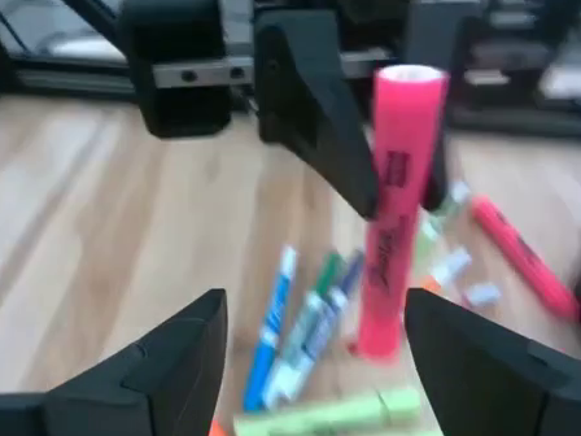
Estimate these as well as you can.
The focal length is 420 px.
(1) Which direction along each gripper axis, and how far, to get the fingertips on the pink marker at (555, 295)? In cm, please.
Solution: 20.7 cm to the right, 10.6 cm down, 19.1 cm forward
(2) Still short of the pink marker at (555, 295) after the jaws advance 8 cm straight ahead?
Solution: yes
